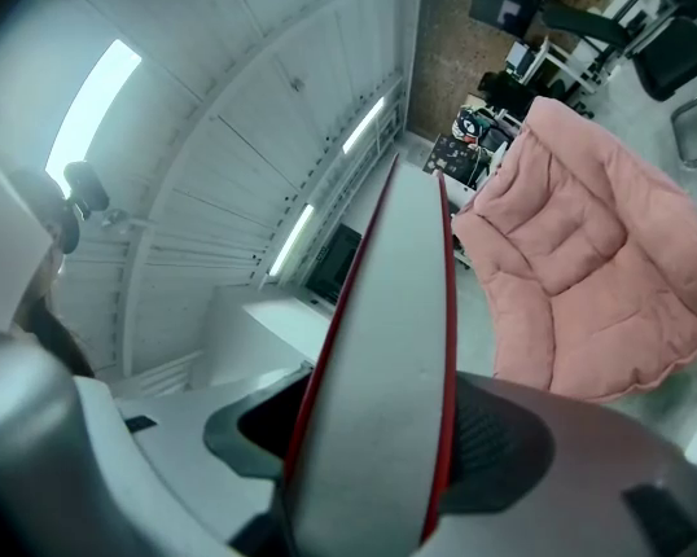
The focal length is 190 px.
the surface at (244,305) depth from viewpoint	8 ft
farther from lens, the surface at (420,378) or the surface at (473,347)	the surface at (473,347)
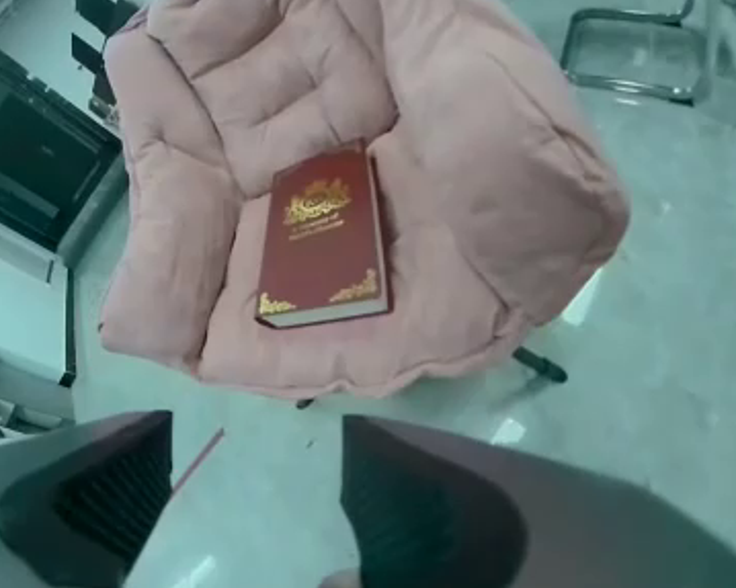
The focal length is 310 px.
the surface at (37,25) depth from viewpoint	4 ft
farther from lens, the surface at (210,400) or the surface at (152,230)	the surface at (210,400)
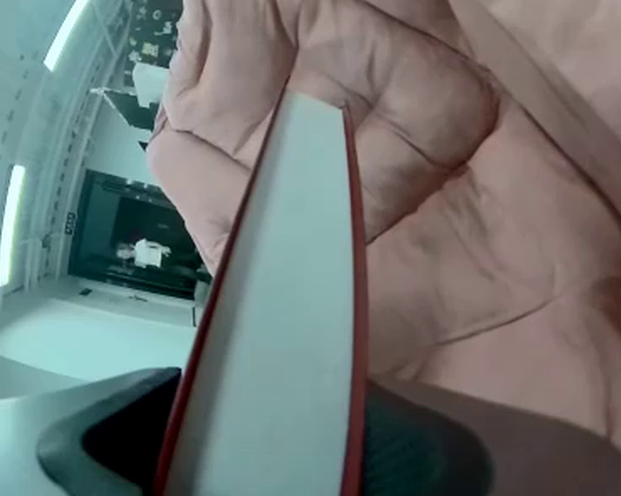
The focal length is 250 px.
the surface at (54,151) depth from viewpoint	7 ft
farther from lens, the surface at (450,118) or the surface at (27,193)	the surface at (27,193)
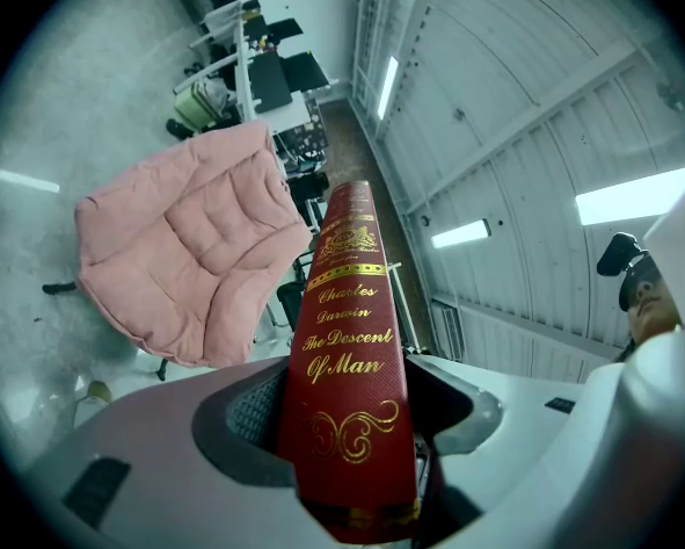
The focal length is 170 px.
the surface at (291,158) depth from viewpoint	4 ft
farther from lens, the surface at (298,268) or the surface at (260,219)	the surface at (298,268)
